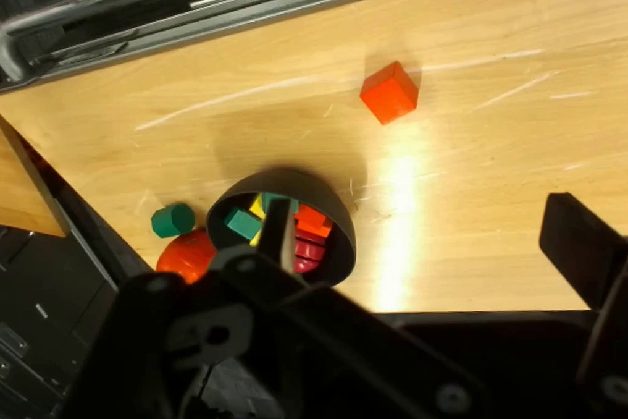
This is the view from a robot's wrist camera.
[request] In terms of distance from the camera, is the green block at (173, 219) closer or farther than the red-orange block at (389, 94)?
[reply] farther
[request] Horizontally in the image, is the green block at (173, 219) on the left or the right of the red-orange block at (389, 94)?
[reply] left
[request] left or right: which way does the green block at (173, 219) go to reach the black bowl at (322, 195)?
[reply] right
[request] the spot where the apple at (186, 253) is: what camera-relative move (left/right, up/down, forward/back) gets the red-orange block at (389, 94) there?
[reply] 252mm to the left, 161mm down, 204mm forward
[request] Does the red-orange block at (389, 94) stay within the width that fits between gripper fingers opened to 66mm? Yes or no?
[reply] yes
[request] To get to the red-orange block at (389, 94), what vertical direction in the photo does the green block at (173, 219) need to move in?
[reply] up
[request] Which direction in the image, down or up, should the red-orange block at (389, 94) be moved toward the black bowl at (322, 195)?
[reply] down
